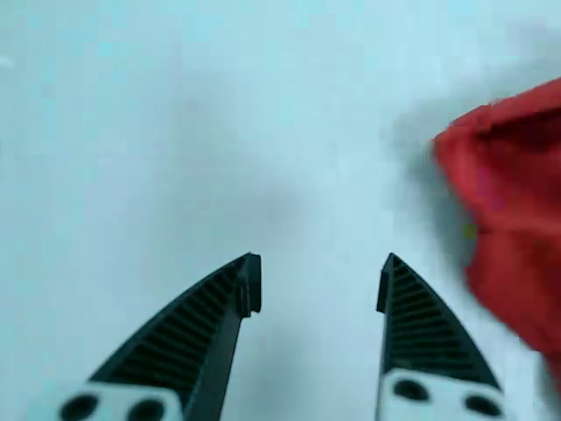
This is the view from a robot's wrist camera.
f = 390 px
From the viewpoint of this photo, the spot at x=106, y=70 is 30.9 cm away.
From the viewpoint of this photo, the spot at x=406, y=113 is 21.4 cm away.
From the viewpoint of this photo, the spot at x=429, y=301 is 10.4 cm away.
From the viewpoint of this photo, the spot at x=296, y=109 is 24.0 cm away.
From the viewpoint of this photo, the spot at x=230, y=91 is 26.1 cm away.
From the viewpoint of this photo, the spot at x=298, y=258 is 23.1 cm away.
